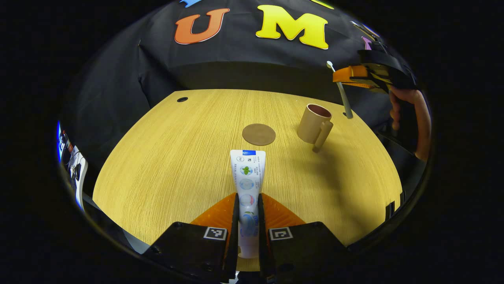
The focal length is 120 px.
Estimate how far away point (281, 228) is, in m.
0.065
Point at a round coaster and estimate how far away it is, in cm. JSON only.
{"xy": [258, 133], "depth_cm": 31.5}
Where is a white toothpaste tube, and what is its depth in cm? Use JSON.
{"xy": [247, 160], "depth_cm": 14.3}
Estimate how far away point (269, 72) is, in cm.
46.8
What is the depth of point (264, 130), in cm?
32.6
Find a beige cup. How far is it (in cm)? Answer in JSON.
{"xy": [315, 125], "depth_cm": 26.8}
